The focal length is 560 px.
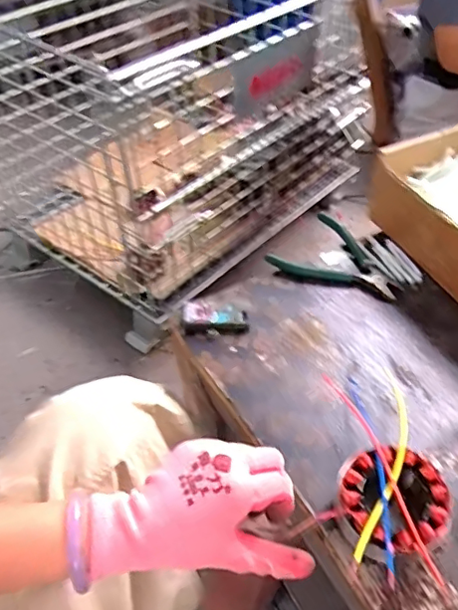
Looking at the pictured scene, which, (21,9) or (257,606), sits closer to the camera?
(257,606)

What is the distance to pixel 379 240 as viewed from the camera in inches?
26.15

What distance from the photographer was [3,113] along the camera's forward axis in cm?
131.5

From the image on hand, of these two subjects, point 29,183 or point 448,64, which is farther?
point 29,183

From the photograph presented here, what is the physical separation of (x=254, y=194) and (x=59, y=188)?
0.516 meters

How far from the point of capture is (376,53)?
3.940 feet

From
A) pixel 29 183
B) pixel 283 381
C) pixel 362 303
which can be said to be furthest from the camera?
pixel 29 183

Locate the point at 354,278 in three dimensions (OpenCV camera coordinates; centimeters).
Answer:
(14.0, -2.7, 60.3)

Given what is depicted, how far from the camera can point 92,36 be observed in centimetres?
149.9

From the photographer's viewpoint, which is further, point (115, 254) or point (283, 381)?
point (115, 254)

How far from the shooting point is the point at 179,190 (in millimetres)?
1111

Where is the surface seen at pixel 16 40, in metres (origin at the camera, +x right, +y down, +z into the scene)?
(-0.420, -0.529, 1.244)

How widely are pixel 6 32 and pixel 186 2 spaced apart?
0.595 meters

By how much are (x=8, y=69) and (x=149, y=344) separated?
658 millimetres

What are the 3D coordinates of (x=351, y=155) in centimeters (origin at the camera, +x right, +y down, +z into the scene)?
(33.6, -39.2, 150.1)

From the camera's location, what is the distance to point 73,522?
374 millimetres

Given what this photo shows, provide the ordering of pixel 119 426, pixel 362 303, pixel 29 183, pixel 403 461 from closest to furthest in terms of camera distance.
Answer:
pixel 403 461 < pixel 119 426 < pixel 362 303 < pixel 29 183

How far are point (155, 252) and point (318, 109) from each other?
0.500 metres

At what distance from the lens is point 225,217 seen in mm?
1242

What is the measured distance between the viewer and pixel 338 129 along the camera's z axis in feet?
4.580

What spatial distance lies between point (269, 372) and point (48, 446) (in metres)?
0.205

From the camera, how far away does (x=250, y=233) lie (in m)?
1.347

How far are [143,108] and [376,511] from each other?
2.507 ft
